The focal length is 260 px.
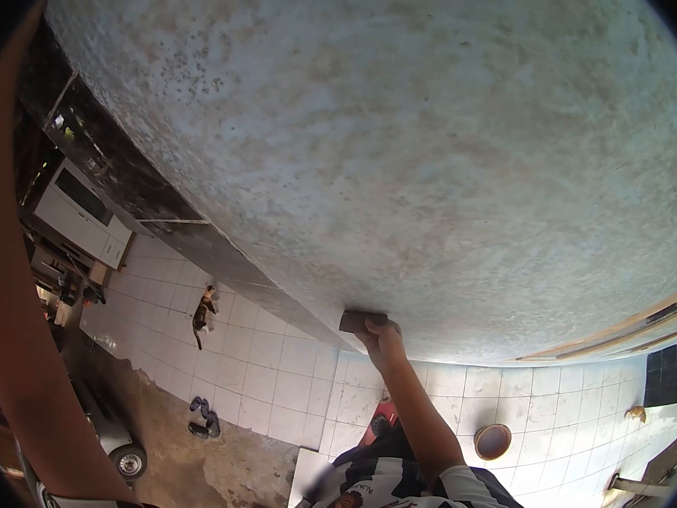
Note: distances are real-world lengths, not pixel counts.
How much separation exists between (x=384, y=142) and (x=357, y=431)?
6.525ft

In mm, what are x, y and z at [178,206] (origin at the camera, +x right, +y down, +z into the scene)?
(-197, -59, 275)

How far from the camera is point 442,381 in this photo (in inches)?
64.69

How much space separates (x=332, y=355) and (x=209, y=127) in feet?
6.543

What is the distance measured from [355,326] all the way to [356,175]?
415 millimetres

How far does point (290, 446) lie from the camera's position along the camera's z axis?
5.454 ft

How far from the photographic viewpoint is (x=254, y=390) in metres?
1.951

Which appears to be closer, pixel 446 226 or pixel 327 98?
pixel 327 98

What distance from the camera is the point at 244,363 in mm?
2095

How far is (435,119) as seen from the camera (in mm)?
123

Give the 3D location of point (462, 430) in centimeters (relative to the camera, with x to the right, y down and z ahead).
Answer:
(91.5, 128.9, 142.6)

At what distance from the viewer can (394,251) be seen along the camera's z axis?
0.281 meters

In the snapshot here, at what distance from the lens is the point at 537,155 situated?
117 mm

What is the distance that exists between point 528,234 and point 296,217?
22.5 cm

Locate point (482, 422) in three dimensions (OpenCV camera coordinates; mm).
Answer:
(1064, 1239, 1408)

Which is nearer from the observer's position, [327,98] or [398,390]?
[327,98]

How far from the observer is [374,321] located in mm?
534

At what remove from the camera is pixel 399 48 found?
0.090 m

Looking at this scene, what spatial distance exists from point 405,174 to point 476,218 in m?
0.076

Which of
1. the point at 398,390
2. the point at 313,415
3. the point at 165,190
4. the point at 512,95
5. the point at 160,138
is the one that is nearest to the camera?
the point at 512,95

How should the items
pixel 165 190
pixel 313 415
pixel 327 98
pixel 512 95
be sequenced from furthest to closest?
pixel 313 415 → pixel 165 190 → pixel 327 98 → pixel 512 95

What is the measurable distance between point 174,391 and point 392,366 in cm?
272.2

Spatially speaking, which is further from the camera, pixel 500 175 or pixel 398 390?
pixel 398 390
